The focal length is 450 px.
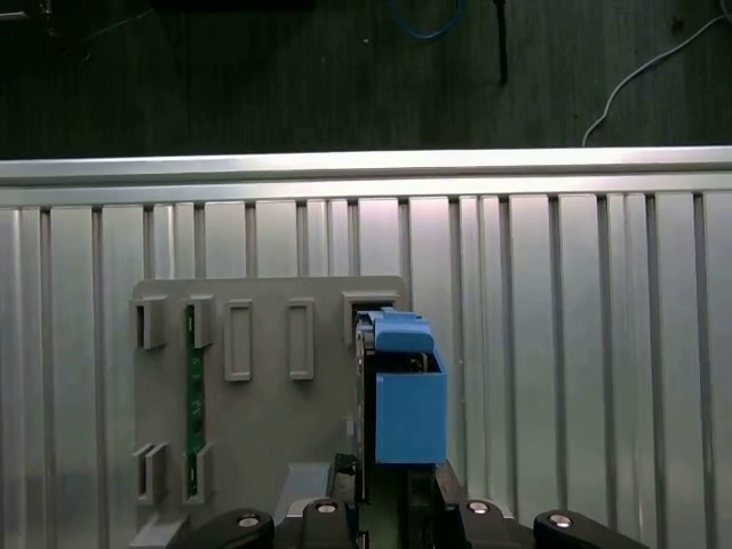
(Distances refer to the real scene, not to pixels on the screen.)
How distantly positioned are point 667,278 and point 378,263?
23.2 cm

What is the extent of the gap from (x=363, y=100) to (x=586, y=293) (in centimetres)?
95.3

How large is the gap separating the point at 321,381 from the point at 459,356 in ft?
0.356

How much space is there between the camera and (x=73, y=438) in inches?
13.51

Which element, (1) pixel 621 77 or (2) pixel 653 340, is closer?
(2) pixel 653 340

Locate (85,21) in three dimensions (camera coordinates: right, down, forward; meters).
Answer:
(-0.719, -0.662, 1.143)

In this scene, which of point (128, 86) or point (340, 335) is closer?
point (340, 335)

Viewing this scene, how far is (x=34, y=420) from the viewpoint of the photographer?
34.2cm

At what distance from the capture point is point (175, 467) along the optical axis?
1.098 ft

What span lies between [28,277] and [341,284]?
0.787ft

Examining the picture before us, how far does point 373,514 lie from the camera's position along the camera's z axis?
0.418 ft

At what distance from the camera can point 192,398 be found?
0.318 meters

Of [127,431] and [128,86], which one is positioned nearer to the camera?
[127,431]

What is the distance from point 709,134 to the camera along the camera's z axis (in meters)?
1.206

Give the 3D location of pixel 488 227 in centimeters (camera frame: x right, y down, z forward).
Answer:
(9.6, -4.2, 35.4)

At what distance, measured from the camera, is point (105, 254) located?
34.3cm

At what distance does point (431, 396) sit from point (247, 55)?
124.1 cm

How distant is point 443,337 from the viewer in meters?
0.352

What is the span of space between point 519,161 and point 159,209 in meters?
0.281

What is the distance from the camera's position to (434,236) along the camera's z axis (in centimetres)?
35.2

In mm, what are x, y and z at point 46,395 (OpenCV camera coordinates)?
(-245, 88, 343)
